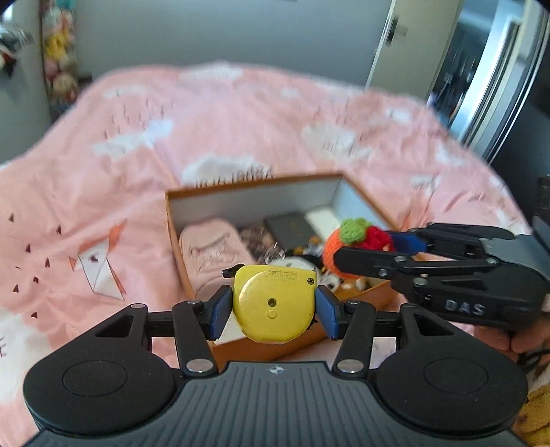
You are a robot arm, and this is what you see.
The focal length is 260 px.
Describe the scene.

An open box holding several items sits on a bed with a pink and white patterned cover. In front of it are a yellow apple-like object and a black game controller. On the right, a black robotic gripper is near a red and orange object with a green top, and a hand is visible at the edge.

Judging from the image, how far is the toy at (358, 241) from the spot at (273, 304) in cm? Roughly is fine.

8

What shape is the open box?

Rectangular

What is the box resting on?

A pink patterned bedspread

